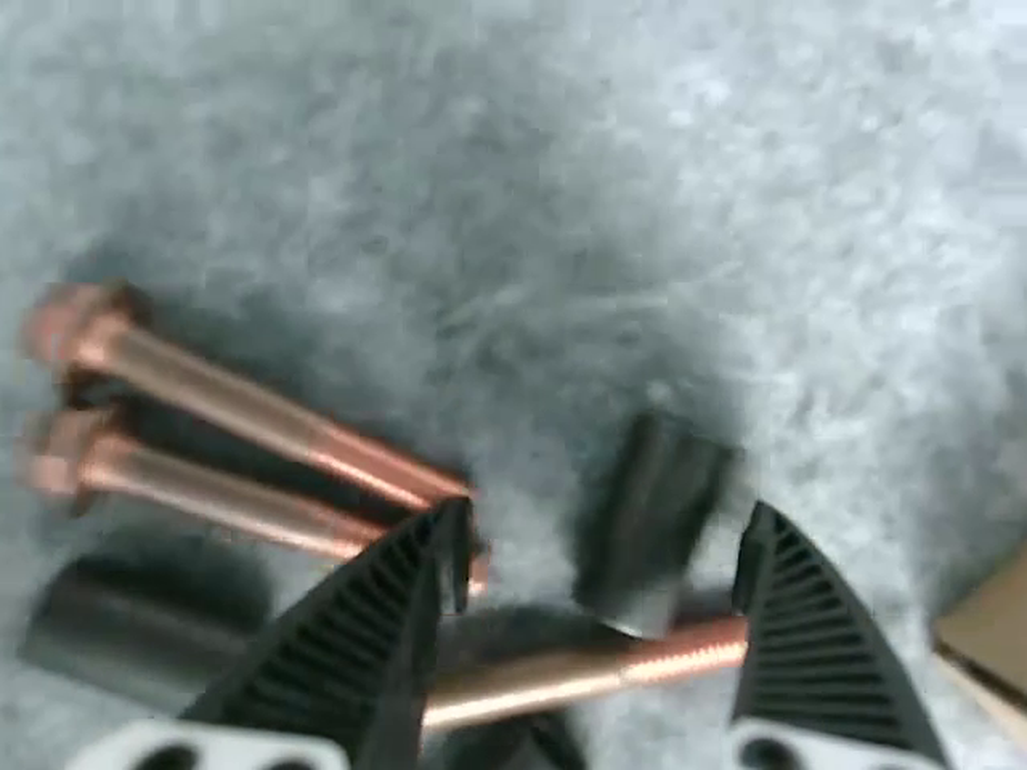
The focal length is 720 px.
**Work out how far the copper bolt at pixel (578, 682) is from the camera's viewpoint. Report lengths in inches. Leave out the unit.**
4.5

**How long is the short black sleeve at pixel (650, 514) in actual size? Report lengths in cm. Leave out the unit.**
3.3

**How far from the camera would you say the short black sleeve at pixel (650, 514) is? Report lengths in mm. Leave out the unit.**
108

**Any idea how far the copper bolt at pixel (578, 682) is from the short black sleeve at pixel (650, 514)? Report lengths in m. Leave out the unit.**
0.030

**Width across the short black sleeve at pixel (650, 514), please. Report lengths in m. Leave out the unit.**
0.017

